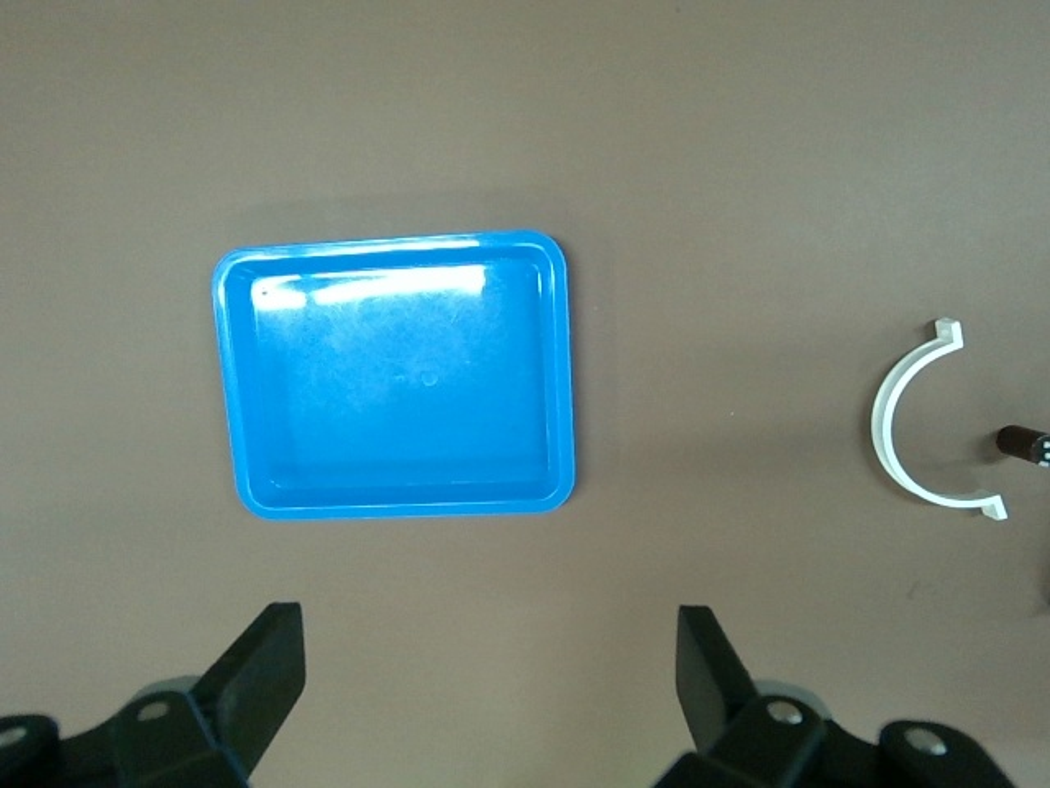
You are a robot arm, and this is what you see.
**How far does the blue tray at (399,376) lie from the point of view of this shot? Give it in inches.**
Estimated at 24.6 in.

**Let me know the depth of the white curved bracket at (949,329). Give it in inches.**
The camera is 22.6 in from the white curved bracket at (949,329).

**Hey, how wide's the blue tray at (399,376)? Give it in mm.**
332 mm, roughly.

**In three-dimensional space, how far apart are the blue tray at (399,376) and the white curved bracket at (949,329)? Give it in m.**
Just about 0.515 m.

